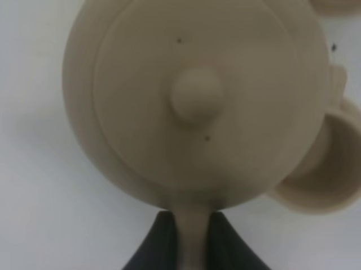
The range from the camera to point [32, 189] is twenty-four centimetres.
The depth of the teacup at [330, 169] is nineteen centimetres.
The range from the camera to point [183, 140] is eleven centimetres.
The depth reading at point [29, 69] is twenty-one centimetres.
